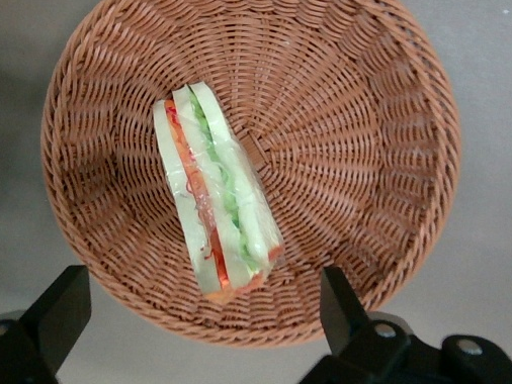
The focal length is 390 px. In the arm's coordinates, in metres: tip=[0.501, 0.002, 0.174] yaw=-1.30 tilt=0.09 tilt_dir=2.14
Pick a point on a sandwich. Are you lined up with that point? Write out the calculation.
Sandwich: at (216, 197)
Spot straight below the gripper: (225, 213)
Gap right in the image ≈ -0.007 m
Gap up in the image ≈ 0.007 m
Image right, in the arm's axes = (cos(yaw), sin(yaw)) = (cos(-1.30), sin(-1.30)) = (0.267, -0.964)
Image up, in the arm's axes = (-sin(yaw), cos(yaw)) = (0.964, 0.267)
Move = gap right × image right + gap up × image up = -0.007 × (0.267, -0.964) + 0.007 × (0.964, 0.267) = (0.005, 0.009) m
New position = tip + move = (0.501, 0.002) + (0.005, 0.009) = (0.506, 0.011) m
Length of the move = √(0.005² + 0.009²) = 0.010 m
Lined up (within 0.02 m)? 0.010 < 0.02, so yes
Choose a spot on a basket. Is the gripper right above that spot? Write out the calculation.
Basket: at (367, 81)
Spot straight below the gripper: (225, 213)
Gap right in the image ≈ 0.099 m
Gap up in the image ≈ 0.074 m
Image right, in the arm's axes = (cos(yaw), sin(yaw)) = (cos(-1.30), sin(-1.30)) = (0.267, -0.964)
Image up, in the arm's axes = (-sin(yaw), cos(yaw)) = (0.964, 0.267)
Move = gap right × image right + gap up × image up = 0.099 × (0.267, -0.964) + 0.074 × (0.964, 0.267) = (0.098, -0.076) m
New position = tip + move = (0.501, 0.002) + (0.098, -0.076) = (0.599, -0.074) m
Length of the move = √(0.098² + (-0.076)²) = 0.124 m
Lined up (within 0.02 m)? 0.124 ≥ 0.02, so no
